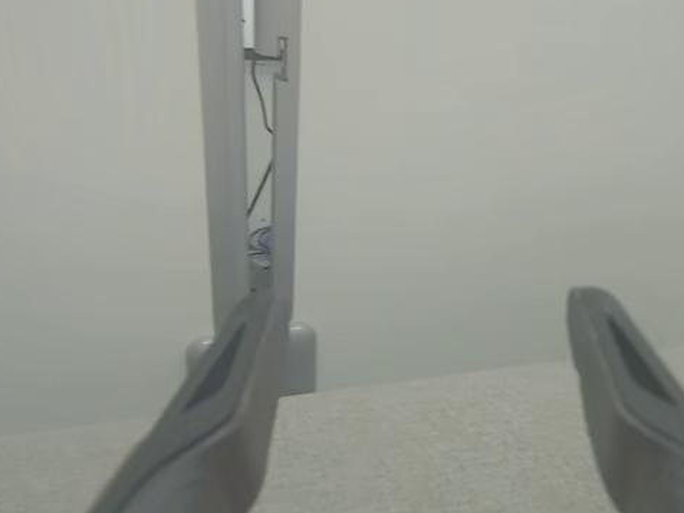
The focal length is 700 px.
Q1. Is the camera closer to the spot at pixel 349,341 than to the spot at pixel 239,421? Yes or no?
A1. no

Q2. Is the camera closer to the spot at pixel 40,243 than to the spot at pixel 362,309? Yes or no?
A2. yes

Q3. What is the depth value of the spot at pixel 576,51? In inches, please. A rough figure will do.
A3. 23

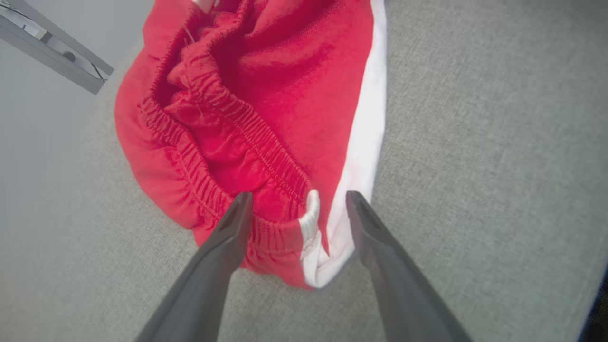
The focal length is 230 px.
Q4. Is the camera closer to the spot at pixel 500,185 than to the spot at pixel 392,272? Yes or no?
A4. no

Q5. Is the camera closer to the spot at pixel 196,48 than to the spot at pixel 108,14? Yes or no?
A5. yes

Q6. What is the depth value of the spot at pixel 261,241? In inches, please. A rough figure will do.
A6. 4

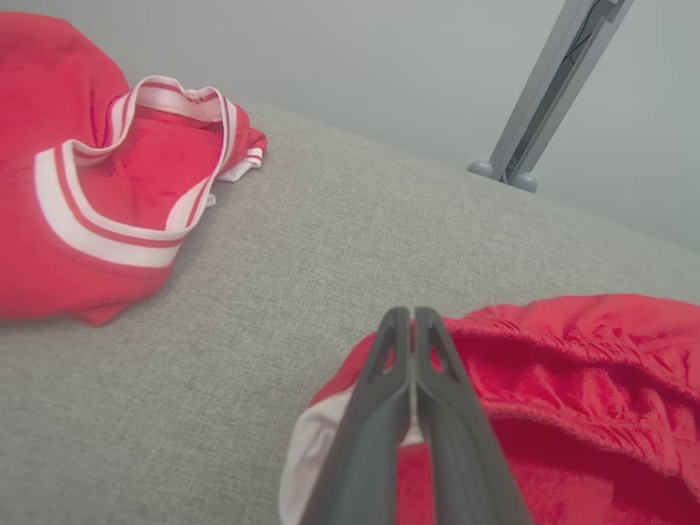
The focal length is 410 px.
Q7. Is the camera closer to the spot at pixel 56,441 than to the spot at pixel 92,352? Yes or no?
A7. yes

Q8. Is the camera closer to the spot at pixel 649,175 than to the spot at pixel 223,286? Yes or no?
A8. no

Q9. What is the depth value of the spot at pixel 385,229? In inches, please. A rough figure will do.
A9. 10

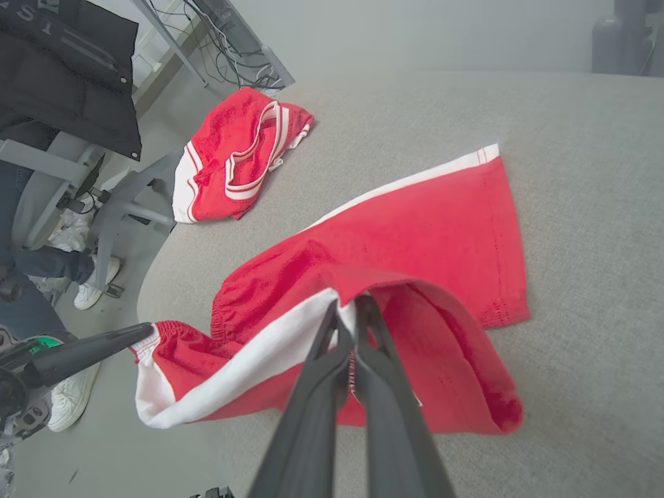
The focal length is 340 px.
Q10. Is the camera closer to the spot at pixel 324,239 than to the spot at pixel 624,34? Yes or no?
A10. yes

Q11. Is the camera closer to the spot at pixel 541,312 than to the spot at pixel 610,101? Yes or no?
A11. yes

Q12. What is the depth value of the spot at pixel 569,297? In inches, please. A rough figure will do.
A12. 8

